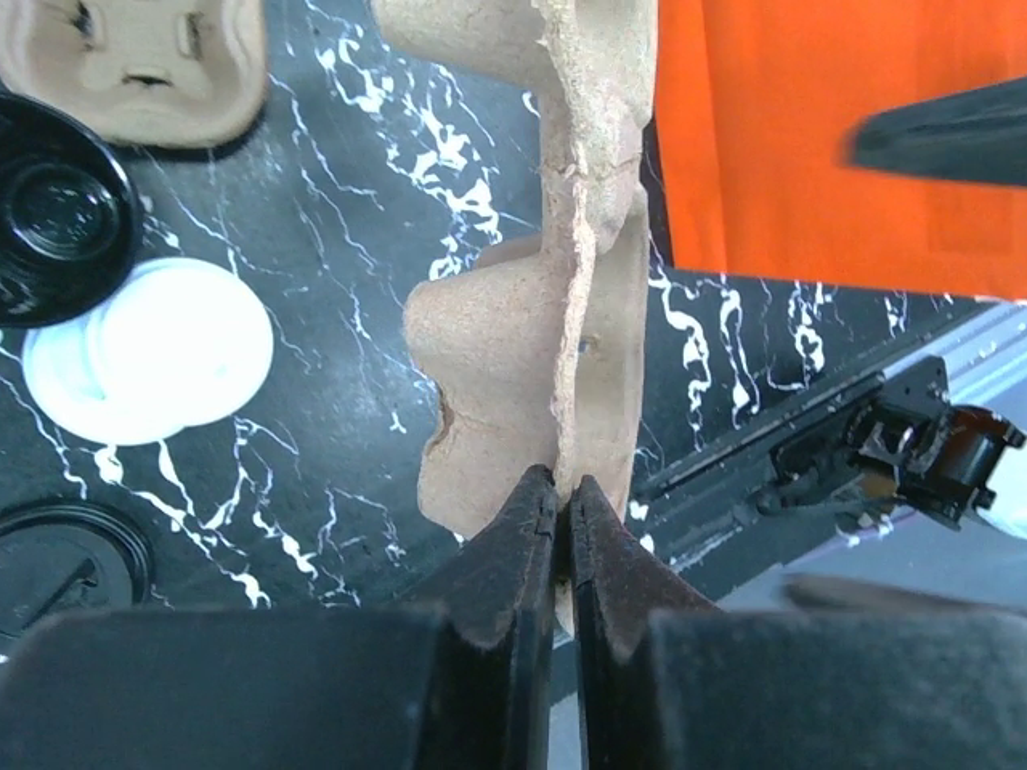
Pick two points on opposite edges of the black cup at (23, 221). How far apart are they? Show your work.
True size ≈ 8.8 cm
Edge pixels: (23, 97), (23, 326)
Apparent size = 326 − 97 = 229 px
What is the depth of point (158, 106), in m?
0.316
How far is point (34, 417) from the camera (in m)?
0.364
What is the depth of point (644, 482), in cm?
53.7
